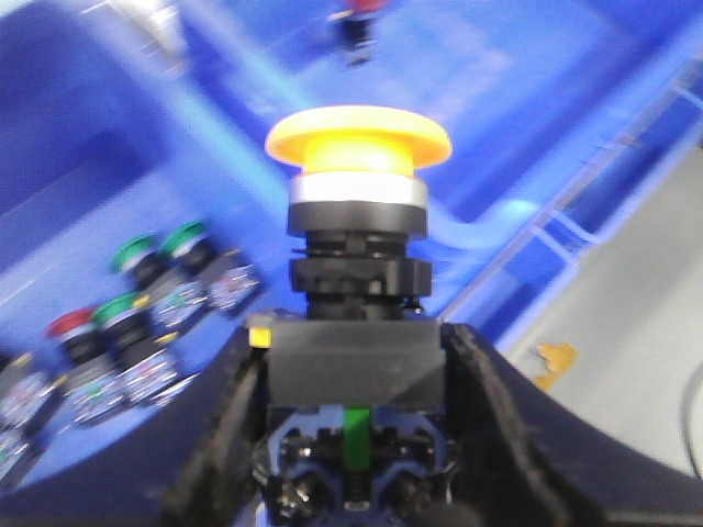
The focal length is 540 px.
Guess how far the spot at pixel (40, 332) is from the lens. 406 millimeters or so.
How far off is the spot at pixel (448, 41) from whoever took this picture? Around 572 millimeters.
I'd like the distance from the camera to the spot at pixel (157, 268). It's roughly 405 millimeters from the lens.
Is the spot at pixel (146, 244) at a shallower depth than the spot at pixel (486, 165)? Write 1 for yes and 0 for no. 1
